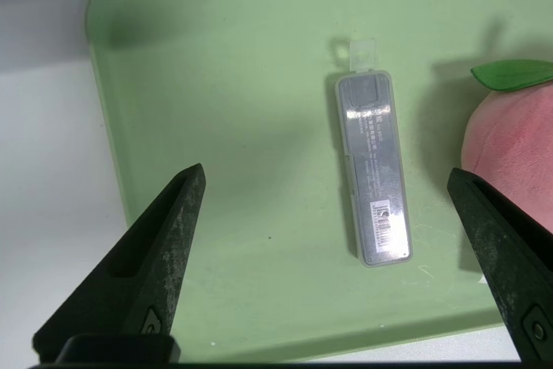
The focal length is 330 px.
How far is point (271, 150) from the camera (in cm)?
22.3
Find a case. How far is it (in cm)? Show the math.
Location: (374, 169)
Edges: (361, 71), (387, 264)
Size in the image = √((387 - 361)² + (264 - 71)²) = 195 px
Physical size ≈ 12.5 cm
Distance from the camera = focal length × physical size / size in the image = 330 × 12.5 / 195 = 21.2 cm
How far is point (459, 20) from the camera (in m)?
0.219
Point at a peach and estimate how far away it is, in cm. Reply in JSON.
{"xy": [546, 154], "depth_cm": 15.7}
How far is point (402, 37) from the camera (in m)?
0.219
